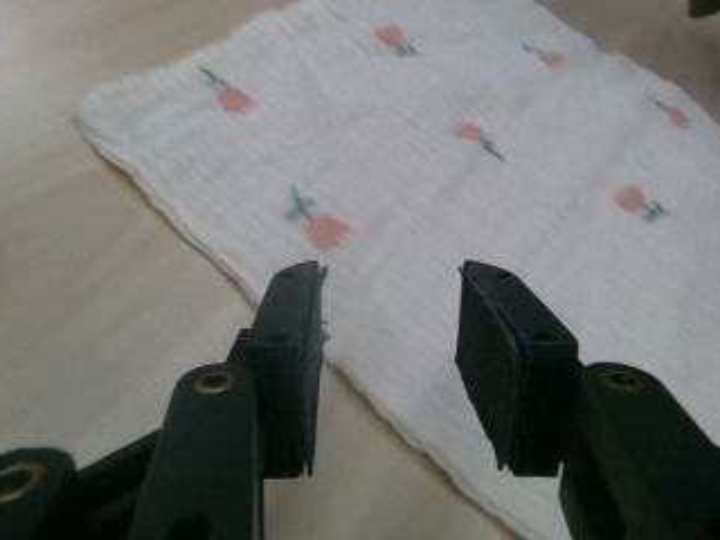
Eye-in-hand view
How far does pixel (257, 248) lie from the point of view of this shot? I'd estimate 6.8 in.
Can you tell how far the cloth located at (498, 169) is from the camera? Close to 9.0 in.
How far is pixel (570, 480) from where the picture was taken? The depth is 2.9 in.
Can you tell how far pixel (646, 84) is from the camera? It's about 12.3 in away.
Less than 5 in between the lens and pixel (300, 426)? Yes
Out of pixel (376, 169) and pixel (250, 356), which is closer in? Pixel (250, 356) is closer to the camera.
